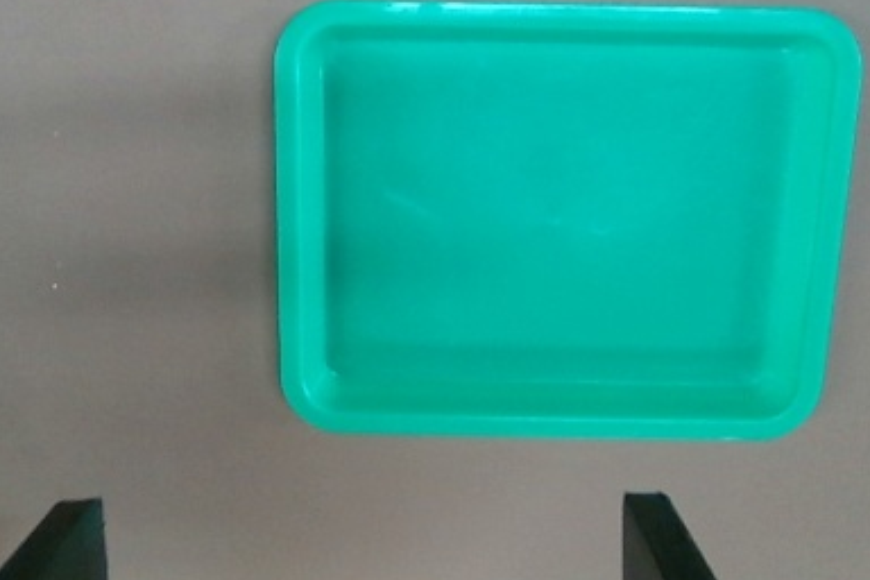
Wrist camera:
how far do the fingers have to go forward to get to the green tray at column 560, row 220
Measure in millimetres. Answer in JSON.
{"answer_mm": 375}
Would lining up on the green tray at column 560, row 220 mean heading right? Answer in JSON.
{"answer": true}
